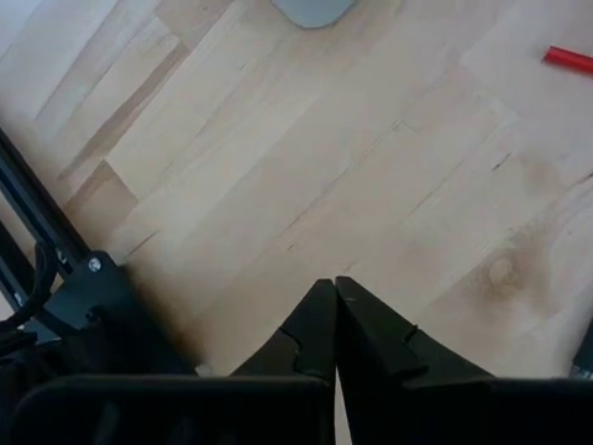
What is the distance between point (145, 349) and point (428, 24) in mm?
277

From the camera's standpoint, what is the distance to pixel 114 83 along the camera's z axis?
12.00 inches

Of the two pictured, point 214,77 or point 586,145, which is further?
point 214,77

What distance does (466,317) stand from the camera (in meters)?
0.235

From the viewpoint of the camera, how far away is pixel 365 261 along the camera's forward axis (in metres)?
0.251

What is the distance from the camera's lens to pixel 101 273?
0.912ft

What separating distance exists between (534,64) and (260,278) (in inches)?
8.15

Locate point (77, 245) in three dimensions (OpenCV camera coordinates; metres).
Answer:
(-0.170, 0.018, 0.303)

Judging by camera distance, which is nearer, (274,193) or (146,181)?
(274,193)

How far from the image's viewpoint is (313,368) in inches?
2.33

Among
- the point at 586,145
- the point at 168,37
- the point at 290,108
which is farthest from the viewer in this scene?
the point at 168,37

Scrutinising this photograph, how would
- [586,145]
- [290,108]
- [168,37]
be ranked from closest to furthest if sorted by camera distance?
[586,145] → [290,108] → [168,37]

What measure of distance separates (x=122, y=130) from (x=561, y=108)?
0.290m

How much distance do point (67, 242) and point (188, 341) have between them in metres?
0.120

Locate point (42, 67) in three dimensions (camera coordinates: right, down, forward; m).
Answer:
(-0.211, -0.129, 0.325)

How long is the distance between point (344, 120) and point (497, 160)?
9.3 cm

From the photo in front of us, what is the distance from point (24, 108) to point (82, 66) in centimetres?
6.8

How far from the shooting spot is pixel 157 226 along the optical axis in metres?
0.295

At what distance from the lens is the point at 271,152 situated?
26.9 centimetres

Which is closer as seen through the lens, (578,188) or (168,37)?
(578,188)

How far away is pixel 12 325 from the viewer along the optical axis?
0.695 ft

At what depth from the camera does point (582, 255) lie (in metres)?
0.218

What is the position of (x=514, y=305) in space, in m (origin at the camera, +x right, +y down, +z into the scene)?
(0.123, 0.047, 0.228)
